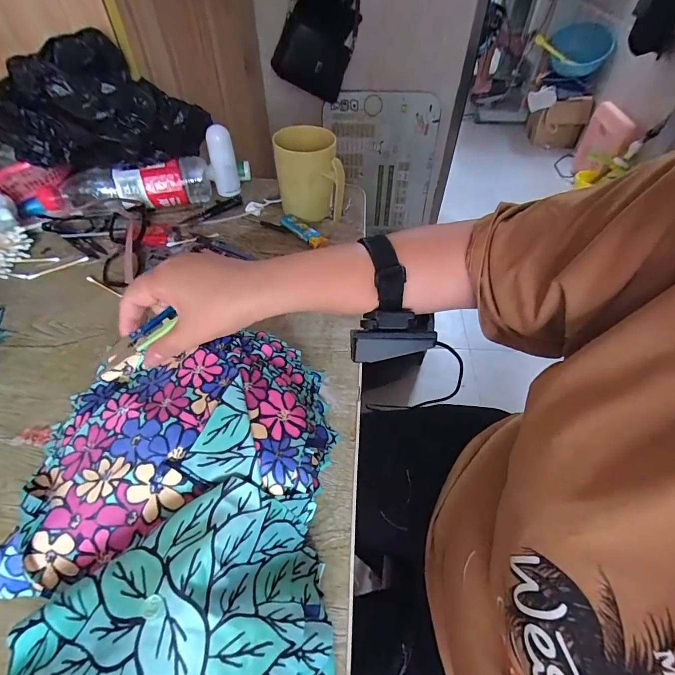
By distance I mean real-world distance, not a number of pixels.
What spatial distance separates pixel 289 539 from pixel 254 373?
0.398ft

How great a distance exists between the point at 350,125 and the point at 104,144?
3.305 ft

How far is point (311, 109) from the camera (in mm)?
1214

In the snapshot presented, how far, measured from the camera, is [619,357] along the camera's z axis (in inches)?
7.37

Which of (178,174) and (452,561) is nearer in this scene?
(452,561)

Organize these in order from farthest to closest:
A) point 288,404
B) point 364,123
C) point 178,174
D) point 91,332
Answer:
point 364,123 → point 178,174 → point 91,332 → point 288,404

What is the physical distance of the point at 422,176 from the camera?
4.621ft

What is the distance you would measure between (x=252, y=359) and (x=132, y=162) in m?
0.381

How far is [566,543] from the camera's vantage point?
0.185m

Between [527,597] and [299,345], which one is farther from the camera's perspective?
[299,345]

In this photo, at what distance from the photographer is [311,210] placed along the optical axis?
55.8 centimetres

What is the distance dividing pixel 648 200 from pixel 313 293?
20.3 cm

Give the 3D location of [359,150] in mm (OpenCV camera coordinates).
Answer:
(78, -673, 1342)

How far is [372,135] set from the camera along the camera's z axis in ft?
4.286

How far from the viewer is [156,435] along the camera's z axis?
256 mm

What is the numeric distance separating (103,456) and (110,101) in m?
0.436

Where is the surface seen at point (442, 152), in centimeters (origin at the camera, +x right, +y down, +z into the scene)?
(38.5, -68.2, 137.9)

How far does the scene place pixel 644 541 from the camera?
0.518ft

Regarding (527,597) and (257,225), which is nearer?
(527,597)

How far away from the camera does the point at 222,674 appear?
0.613 feet

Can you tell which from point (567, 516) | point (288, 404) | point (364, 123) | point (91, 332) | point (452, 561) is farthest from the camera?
point (364, 123)

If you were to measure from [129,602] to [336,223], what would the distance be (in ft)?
1.595

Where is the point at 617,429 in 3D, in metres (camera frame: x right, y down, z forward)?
(0.134, 0.044, 0.180)
